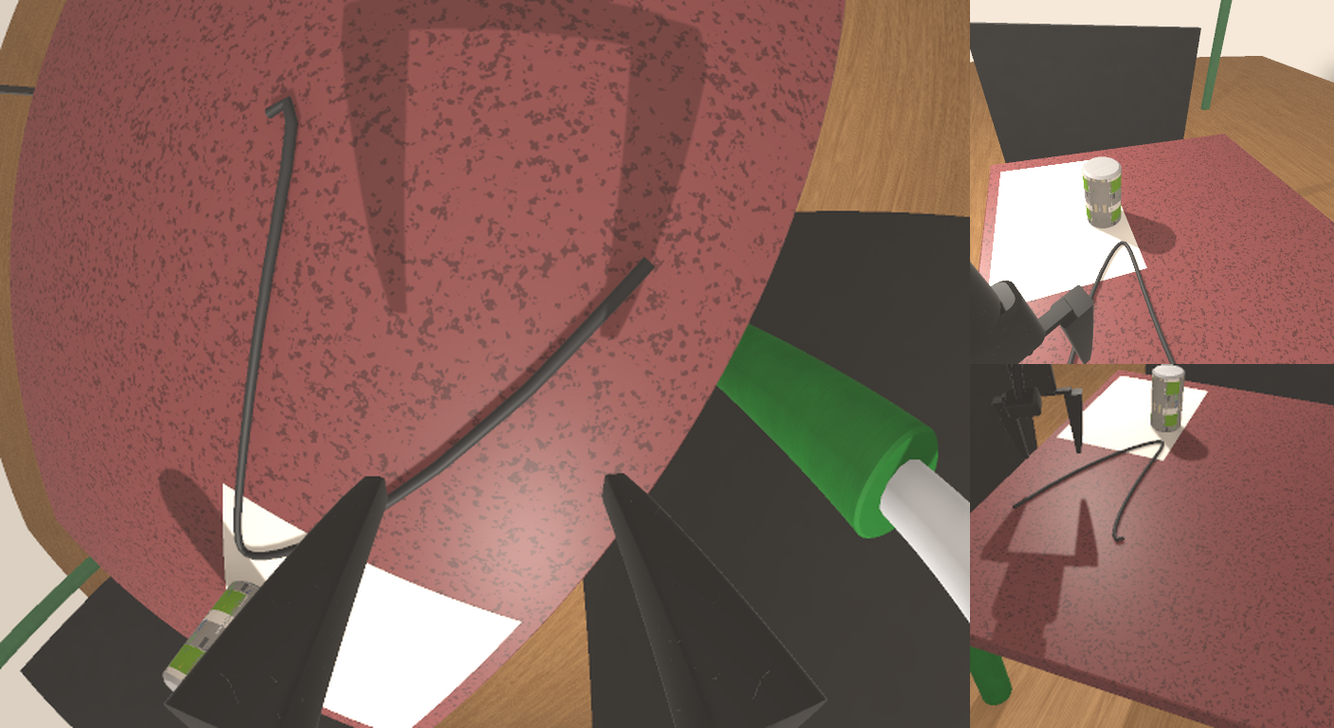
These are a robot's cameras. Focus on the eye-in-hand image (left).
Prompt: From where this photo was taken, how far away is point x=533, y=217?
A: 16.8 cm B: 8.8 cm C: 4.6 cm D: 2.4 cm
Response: A: 16.8 cm

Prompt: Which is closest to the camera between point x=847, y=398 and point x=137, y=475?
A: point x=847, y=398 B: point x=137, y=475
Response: A: point x=847, y=398

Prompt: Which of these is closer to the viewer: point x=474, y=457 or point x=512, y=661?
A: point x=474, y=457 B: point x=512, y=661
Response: A: point x=474, y=457

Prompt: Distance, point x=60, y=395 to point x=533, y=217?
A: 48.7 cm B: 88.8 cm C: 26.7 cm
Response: A: 48.7 cm

